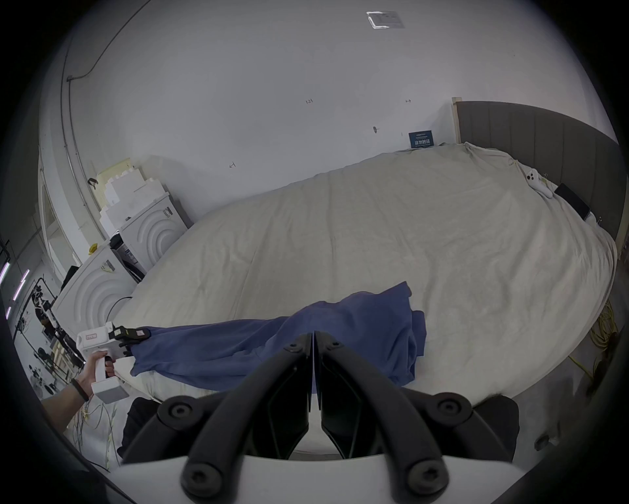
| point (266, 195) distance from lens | 104.0 cm. |
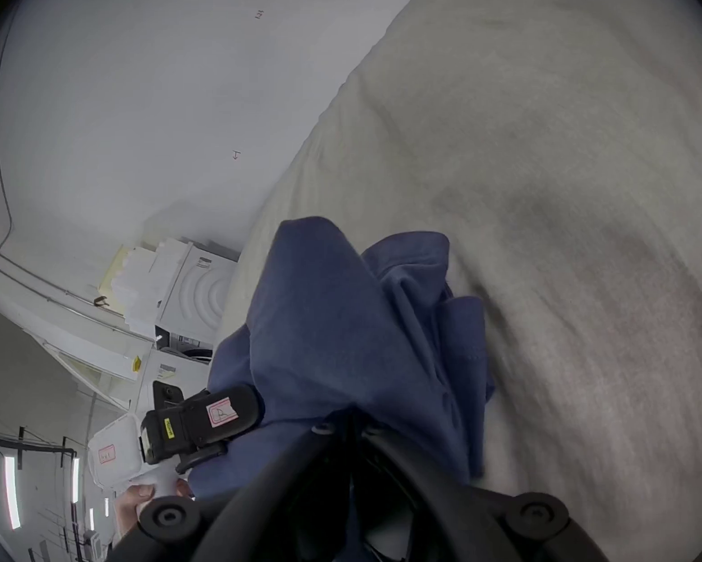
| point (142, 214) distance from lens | 125.5 cm. |
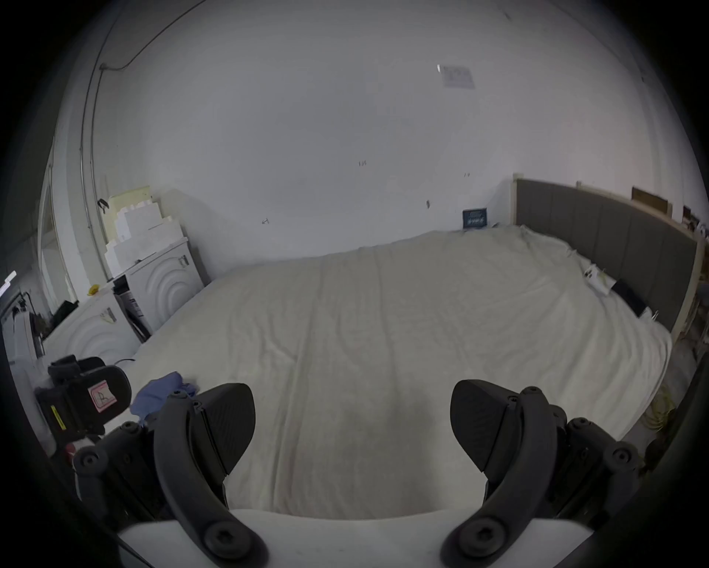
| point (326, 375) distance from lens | 42.9 cm. |
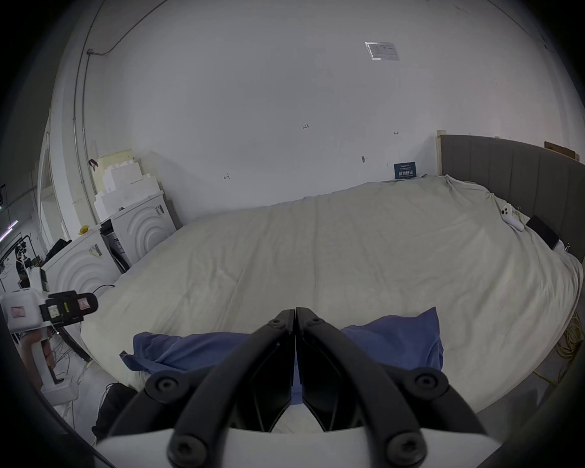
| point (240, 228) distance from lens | 89.7 cm. |
